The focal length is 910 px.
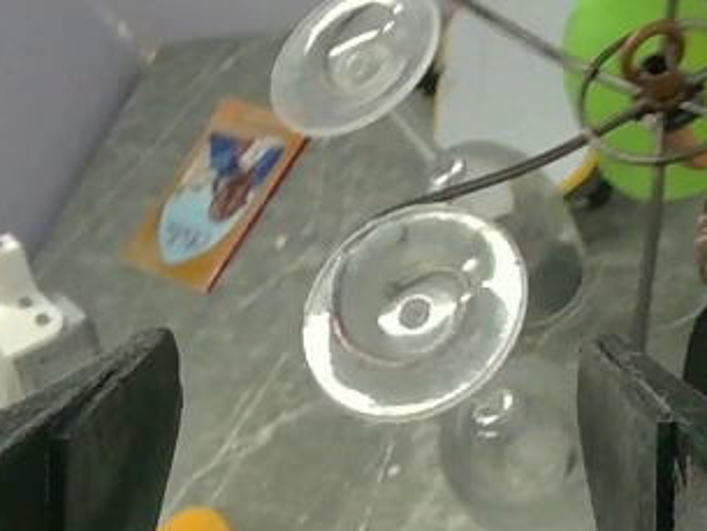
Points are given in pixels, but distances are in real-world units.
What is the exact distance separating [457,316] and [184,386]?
0.554 meters

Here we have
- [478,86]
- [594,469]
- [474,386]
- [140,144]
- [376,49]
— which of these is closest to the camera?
[594,469]

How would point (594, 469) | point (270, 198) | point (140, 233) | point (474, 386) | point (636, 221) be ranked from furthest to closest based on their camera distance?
point (140, 233)
point (270, 198)
point (636, 221)
point (474, 386)
point (594, 469)

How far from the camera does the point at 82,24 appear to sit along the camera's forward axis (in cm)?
106.2

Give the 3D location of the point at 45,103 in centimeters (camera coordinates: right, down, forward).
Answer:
(-34.1, -18.1, 102.7)

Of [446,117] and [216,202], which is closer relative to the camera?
[446,117]

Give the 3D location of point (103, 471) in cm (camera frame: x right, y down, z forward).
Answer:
(-3.1, 2.5, 11.5)

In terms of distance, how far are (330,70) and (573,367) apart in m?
0.346

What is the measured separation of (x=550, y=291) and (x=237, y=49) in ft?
2.225

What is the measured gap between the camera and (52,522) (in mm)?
99

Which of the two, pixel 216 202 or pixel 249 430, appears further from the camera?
pixel 216 202

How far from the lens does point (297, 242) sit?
801mm

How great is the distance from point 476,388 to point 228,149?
2.321 ft

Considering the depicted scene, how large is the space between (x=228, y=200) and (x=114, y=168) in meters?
0.202

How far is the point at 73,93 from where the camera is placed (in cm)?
105.8

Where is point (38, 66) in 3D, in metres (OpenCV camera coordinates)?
(-0.347, -0.220, 1.019)

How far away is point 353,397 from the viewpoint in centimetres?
25.4

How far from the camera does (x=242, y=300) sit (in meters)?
0.797

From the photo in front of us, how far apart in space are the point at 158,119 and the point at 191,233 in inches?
8.10

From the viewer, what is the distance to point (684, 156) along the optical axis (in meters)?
0.266

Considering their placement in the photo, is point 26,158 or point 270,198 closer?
point 270,198

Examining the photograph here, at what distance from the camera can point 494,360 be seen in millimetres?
236

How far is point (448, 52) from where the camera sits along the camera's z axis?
0.787 metres
